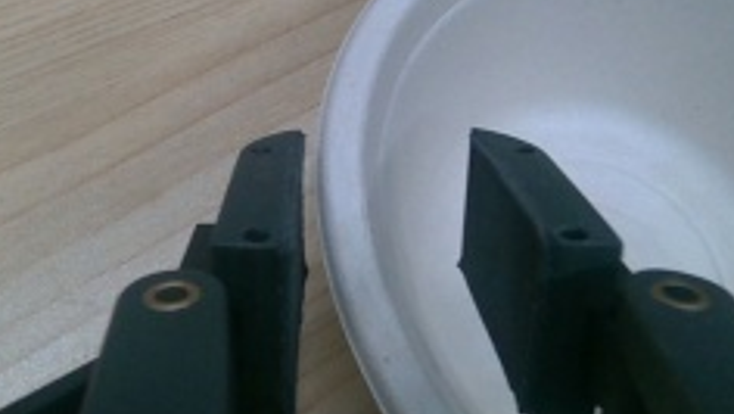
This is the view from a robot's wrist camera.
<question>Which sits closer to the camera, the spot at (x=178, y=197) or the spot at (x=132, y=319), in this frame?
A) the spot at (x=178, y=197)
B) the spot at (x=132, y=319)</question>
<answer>B) the spot at (x=132, y=319)</answer>
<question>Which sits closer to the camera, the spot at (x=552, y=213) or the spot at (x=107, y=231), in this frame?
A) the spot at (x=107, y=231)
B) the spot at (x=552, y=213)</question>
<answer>B) the spot at (x=552, y=213)</answer>
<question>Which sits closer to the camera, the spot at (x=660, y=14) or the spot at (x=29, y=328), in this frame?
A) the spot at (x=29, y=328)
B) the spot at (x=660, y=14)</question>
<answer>A) the spot at (x=29, y=328)</answer>
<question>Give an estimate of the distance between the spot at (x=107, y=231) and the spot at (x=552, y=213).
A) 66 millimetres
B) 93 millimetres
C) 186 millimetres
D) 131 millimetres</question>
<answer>B) 93 millimetres</answer>
